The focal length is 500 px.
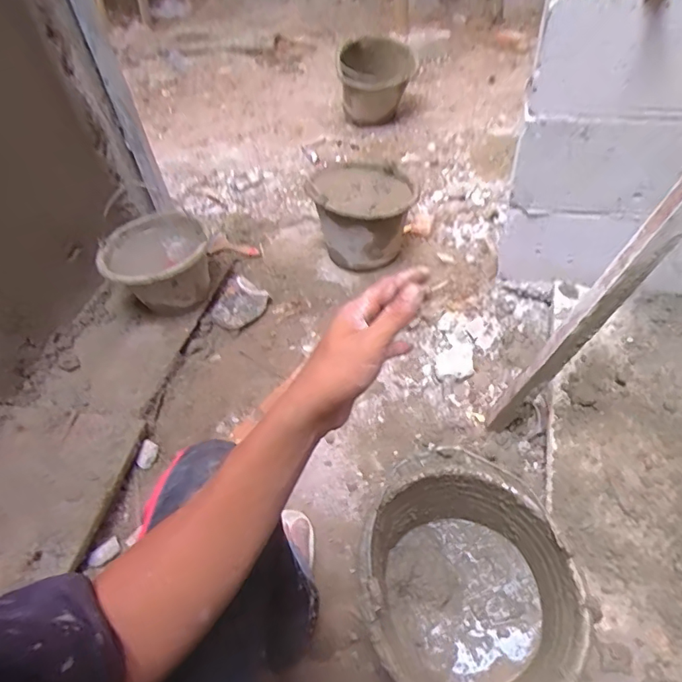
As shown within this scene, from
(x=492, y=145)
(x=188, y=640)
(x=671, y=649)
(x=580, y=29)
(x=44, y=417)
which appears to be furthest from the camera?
(x=492, y=145)

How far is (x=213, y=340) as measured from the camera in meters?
1.200

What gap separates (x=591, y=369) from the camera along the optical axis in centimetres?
98.1

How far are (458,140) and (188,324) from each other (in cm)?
109.1

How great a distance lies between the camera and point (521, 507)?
2.252 ft

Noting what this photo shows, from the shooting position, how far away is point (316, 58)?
212.6 centimetres

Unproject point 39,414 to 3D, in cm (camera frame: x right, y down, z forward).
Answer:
(-64.5, 15.7, 106.6)

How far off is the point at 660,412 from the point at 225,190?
4.478 ft

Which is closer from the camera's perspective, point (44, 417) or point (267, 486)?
point (267, 486)

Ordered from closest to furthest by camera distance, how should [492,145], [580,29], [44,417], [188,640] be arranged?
[188,640] < [580,29] < [44,417] < [492,145]

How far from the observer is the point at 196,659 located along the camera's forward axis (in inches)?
16.95

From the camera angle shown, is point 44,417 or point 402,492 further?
point 44,417

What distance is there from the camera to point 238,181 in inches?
65.69

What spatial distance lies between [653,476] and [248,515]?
0.754 metres

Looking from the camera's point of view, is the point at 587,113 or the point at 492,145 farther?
the point at 492,145

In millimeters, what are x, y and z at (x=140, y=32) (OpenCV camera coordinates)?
(-963, -1480, 2396)

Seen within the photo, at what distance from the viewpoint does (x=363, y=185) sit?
1246 millimetres

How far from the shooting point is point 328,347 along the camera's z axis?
388mm

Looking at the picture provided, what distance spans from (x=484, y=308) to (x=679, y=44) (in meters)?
0.589

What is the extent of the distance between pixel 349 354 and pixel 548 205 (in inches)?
32.04

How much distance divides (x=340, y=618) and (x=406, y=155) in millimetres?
1359

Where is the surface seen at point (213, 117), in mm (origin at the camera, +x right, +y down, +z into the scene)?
(-509, -893, 1998)

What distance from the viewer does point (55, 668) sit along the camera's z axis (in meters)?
0.292
